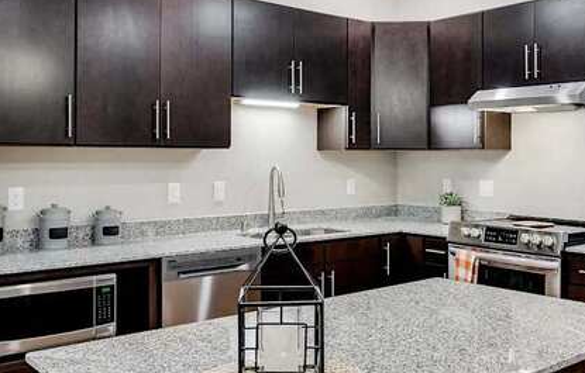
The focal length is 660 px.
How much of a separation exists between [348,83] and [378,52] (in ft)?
1.11

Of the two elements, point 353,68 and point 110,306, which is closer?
point 110,306

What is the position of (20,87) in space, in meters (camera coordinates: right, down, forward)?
(-1.27, -0.47, 3.20)

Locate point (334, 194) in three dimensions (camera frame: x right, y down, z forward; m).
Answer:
(0.32, 0.06, 4.90)

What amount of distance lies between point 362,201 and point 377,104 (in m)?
0.88

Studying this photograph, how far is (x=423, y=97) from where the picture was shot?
4513 mm

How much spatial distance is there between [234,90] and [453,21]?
5.19ft

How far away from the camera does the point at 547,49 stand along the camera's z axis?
3800 millimetres

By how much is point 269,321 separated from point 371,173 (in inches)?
145

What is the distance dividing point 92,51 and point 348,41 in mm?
1751

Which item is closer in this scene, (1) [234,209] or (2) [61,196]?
(2) [61,196]

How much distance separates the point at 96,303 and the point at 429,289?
1607 millimetres

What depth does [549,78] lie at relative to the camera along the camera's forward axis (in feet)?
12.4

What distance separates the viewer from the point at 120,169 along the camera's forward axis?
152 inches

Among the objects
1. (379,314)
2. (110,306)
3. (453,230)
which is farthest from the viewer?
(453,230)

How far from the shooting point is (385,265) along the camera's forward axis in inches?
169

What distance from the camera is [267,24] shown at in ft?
13.2

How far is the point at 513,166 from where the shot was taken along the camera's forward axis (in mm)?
4430

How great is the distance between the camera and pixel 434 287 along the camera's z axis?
254 centimetres

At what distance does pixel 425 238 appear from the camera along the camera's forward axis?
168 inches

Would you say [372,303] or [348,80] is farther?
[348,80]

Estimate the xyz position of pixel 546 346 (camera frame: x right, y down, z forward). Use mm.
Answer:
(674, 427, 1737)

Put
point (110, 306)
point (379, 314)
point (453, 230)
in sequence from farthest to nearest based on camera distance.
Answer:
point (453, 230)
point (110, 306)
point (379, 314)
